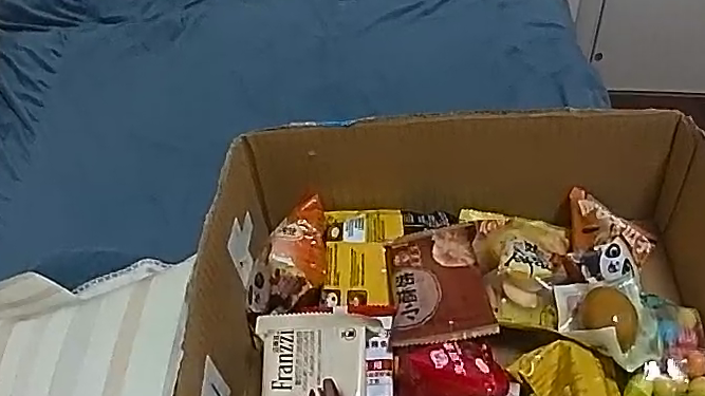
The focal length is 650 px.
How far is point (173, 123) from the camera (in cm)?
113.4
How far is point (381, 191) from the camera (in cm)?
48.1
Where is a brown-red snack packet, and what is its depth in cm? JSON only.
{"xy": [443, 302], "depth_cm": 39.8}
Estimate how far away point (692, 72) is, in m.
1.794
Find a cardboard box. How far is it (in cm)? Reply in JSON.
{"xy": [648, 164], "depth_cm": 44.6}
